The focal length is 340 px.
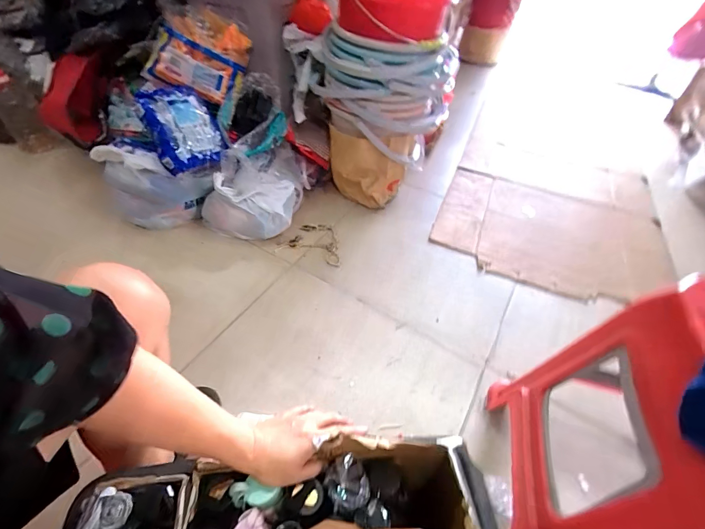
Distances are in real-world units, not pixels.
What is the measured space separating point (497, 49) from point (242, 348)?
258.9 cm

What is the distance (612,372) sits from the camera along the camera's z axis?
1.879 feet

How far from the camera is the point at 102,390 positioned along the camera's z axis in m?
0.273

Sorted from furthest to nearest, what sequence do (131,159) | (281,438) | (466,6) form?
(466,6)
(131,159)
(281,438)

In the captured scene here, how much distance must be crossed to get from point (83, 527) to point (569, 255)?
1292 millimetres

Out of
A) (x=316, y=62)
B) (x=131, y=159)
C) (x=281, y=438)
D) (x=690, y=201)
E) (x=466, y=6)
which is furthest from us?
(x=466, y=6)

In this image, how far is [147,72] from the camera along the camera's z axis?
100.9 centimetres

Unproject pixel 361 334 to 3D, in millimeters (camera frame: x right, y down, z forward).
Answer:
(23, 181, 887)

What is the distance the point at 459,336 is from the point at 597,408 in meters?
0.325

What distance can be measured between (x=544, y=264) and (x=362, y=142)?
2.278 ft

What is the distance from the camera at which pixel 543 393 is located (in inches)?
22.13

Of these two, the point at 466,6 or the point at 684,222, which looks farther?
the point at 466,6

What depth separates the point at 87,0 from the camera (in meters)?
1.052

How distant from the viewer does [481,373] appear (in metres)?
0.841

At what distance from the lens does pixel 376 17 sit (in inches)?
33.86

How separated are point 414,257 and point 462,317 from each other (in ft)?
0.811

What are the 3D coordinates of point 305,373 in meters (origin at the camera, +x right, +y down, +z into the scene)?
(-0.114, 0.261, 0.828)

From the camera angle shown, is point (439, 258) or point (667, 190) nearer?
point (439, 258)

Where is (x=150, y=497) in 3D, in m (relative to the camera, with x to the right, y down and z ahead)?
(-0.230, 0.266, 0.394)

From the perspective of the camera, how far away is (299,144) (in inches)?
46.23

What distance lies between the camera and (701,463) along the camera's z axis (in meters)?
0.291

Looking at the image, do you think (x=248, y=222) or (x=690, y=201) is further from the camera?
(x=690, y=201)

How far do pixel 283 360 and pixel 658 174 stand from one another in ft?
5.941
